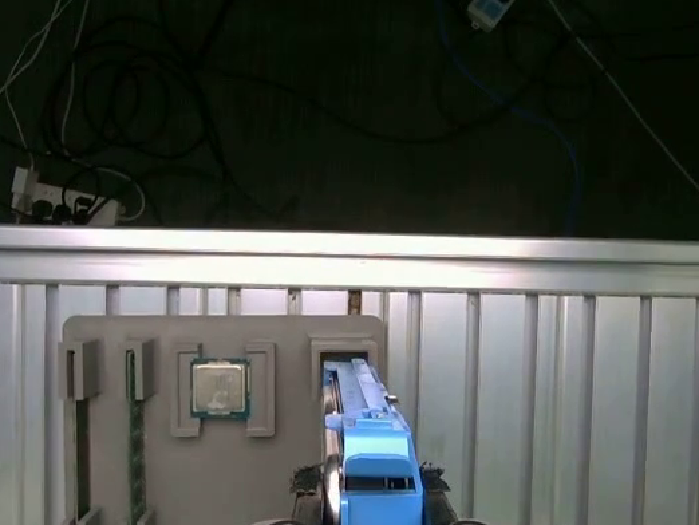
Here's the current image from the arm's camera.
To grasp the processor chip, what opening width is needed?
35 mm

I'd like the distance from the camera to the processor chip.
331 mm

